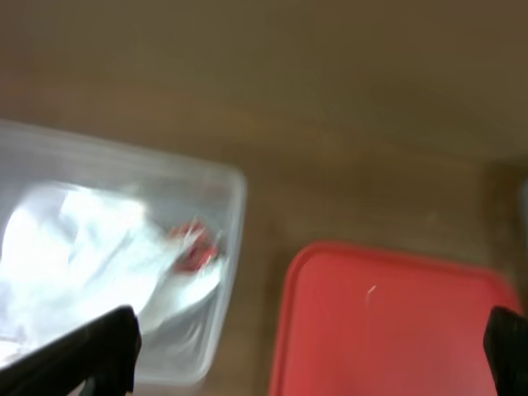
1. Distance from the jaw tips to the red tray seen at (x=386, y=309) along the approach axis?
Looking down the gripper's axis, the fingertips are behind the red tray by 249 millimetres.
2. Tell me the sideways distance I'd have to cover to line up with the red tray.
The side-to-side move that centers the gripper on the red tray is 84 millimetres to the right.
